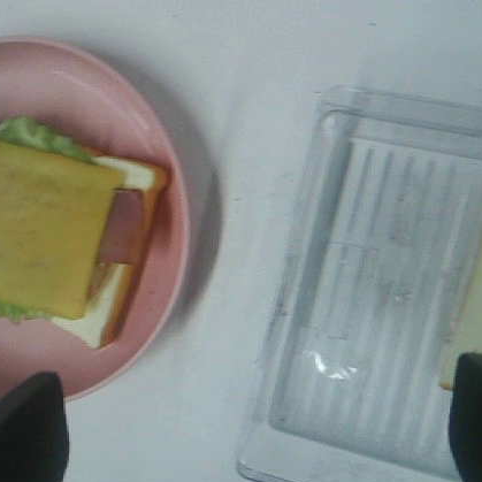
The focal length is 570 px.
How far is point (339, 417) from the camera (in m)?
0.331
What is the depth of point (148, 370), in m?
0.353
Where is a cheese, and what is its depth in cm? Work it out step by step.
Pixel: (41, 206)
Edges: (16, 304), (54, 154)
Size in the image = sqrt((54 - 16)**2 + (304 - 154)**2) = 155 px
Real size ~ 8.7 cm
Depth = focal length * real size / size in the image = 570 * 8.7 / 155 = 32.0 cm
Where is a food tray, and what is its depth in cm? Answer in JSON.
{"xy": [404, 173], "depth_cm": 31.2}
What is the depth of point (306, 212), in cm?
32.5
